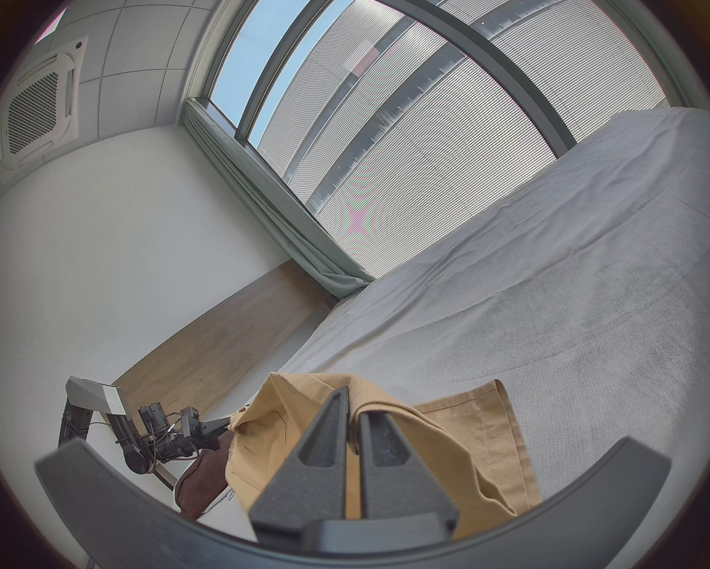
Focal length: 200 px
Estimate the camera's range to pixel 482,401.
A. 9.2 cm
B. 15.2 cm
B. 15.2 cm
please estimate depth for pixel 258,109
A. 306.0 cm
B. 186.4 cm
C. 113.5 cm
C. 113.5 cm
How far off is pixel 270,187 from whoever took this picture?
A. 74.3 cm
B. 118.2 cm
B. 118.2 cm
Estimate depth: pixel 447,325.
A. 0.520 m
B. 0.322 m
B. 0.322 m
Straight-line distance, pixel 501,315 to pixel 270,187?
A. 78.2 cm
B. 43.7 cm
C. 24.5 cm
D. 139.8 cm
D. 139.8 cm
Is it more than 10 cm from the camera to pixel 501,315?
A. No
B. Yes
B. Yes
